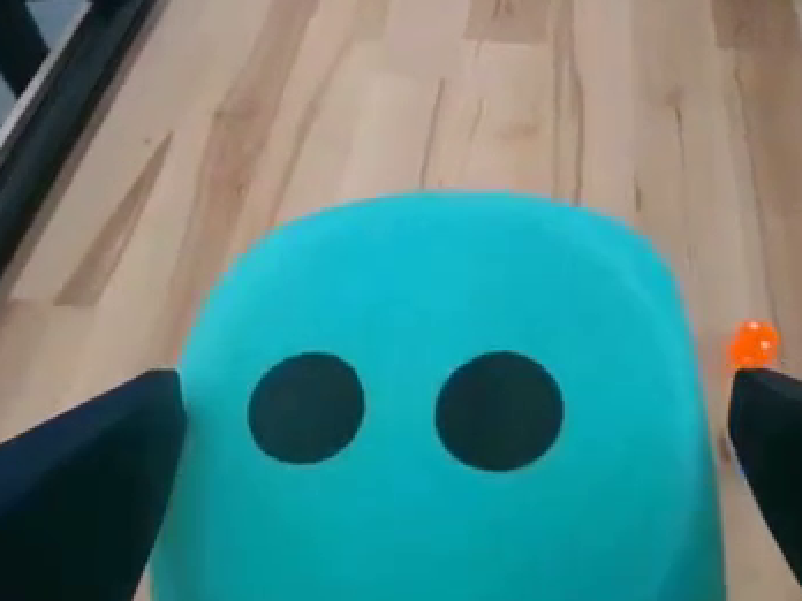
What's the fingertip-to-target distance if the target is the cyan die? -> about 0.6 cm
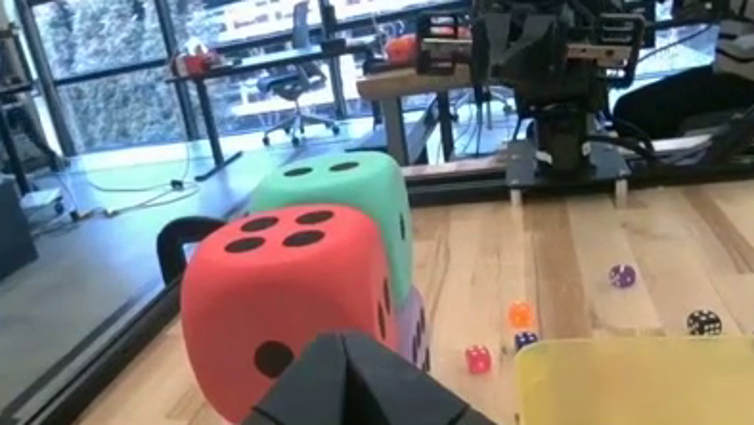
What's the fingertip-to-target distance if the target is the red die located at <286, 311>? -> about 12.9 cm
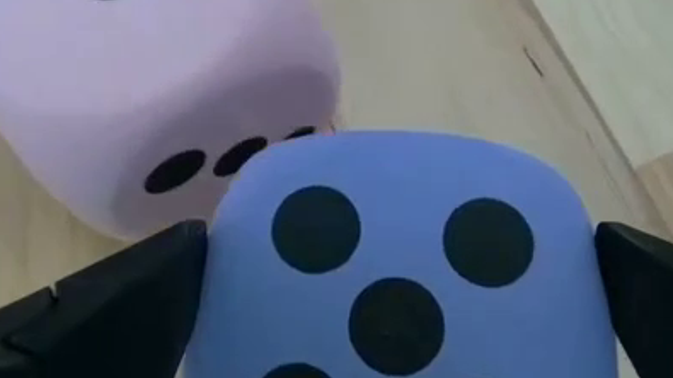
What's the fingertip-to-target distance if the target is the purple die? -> about 7.0 cm
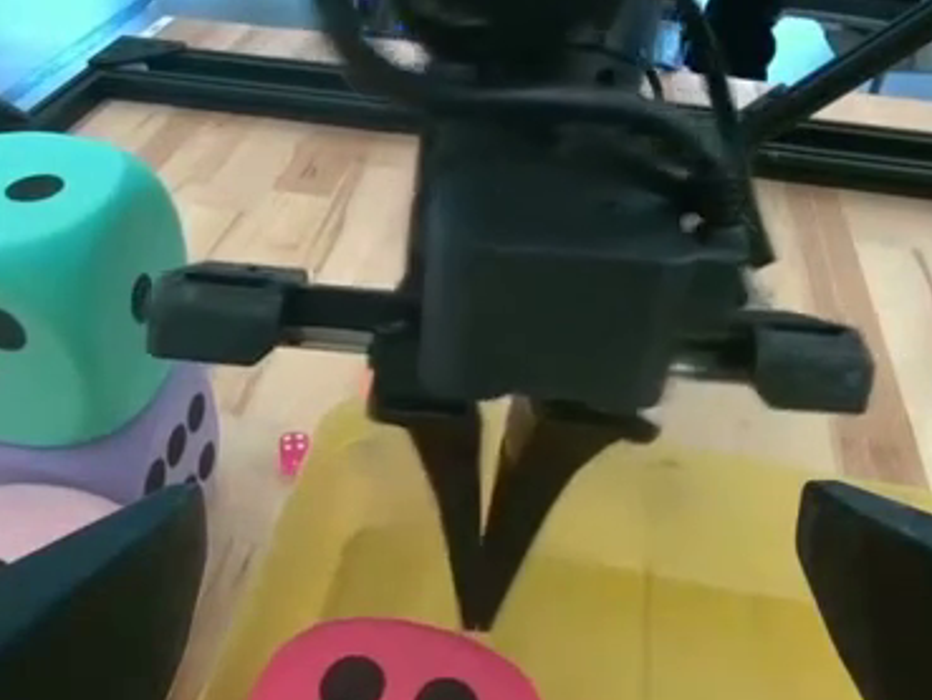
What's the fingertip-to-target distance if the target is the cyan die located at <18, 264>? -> about 18.8 cm
